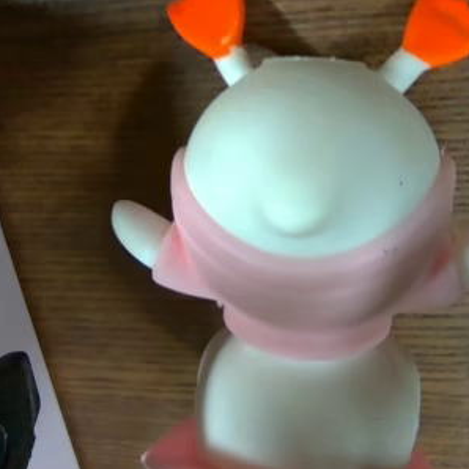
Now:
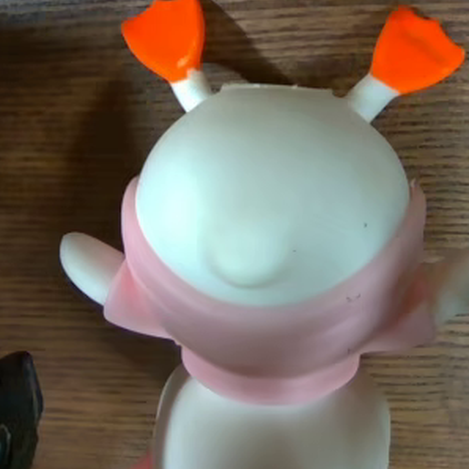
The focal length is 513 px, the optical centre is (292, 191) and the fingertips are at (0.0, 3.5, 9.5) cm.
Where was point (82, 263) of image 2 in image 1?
[133, 227]
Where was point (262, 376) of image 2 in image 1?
[302, 330]
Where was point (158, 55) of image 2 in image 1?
[202, 34]
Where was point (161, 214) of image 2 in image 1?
[210, 174]
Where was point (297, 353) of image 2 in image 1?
[336, 304]
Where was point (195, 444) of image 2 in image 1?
[237, 398]
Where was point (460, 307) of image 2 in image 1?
out of view
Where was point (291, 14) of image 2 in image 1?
out of view
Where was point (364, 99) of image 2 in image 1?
[397, 72]
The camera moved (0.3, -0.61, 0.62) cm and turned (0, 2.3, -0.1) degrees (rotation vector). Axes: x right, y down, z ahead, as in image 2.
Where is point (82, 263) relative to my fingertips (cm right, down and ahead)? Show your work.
Match in image 1: (133, 227)
Lens distortion: small
Corrected for the turn = (133, 227) rotated by (0, -2.3, 0.1) degrees = (110, 227)
Shift in y = 227 − 263 = -36 px
Pixels from centre = 227 − 191 = 36 px
Depth = (focal length × move down − pixels from centre × move ahead) ÷ shift = (513 × (-0.61) − 36 × 0.62) ÷ (-36) = (-312.93 − 22.32) ÷ (-36) = -335.25 ÷ (-36) = 9.3 cm
Right of the camera = (x − centre x) × depth ÷ focal length = (82 − 292) × 9.3 ÷ 513 = -3.8 cm
Down from the camera = (y − centre y) × depth ÷ focal length = (263 − 191) × 9.3 ÷ 513 = 1.3 cm
From the fingertips = (right, down, depth) − fingertips = (-3.8, 1.3, 9.3) − (0.0, 3.5, 9.5) = (-3.8, -2.2, -0.2) cm
Between the fingers? no
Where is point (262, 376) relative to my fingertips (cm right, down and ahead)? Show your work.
Match in image 1: (302, 330)
Lens distortion: small
Corrected for the turn = (302, 330) rotated by (0, -2.3, 0.1) degrees = (281, 330)
Shift in y = 330 − 376 = -46 px
Pixels from centre = 330 − 191 = 139 px
Depth = (focal length × move down − pixels from centre × move ahead) ÷ shift = (513 × (-0.61) − 139 × 0.62) ÷ (-46) = (-312.93 − 86.18) ÷ (-46) = -399.11 ÷ (-46) = 8.7 cm
Right of the camera = (x − centre x) × depth ÷ focal length = (262 − 292) × 8.7 ÷ 513 = -0.5 cm
Down from the camera = (y − centre y) × depth ÷ focal length = (376 − 191) × 8.7 ÷ 513 = 3.1 cm
From the fingertips = (right, down, depth) − fingertips = (-0.5, 3.1, 8.7) − (0.0, 3.5, 9.5) = (-0.5, -0.4, -0.8) cm
Between the fingers? yes
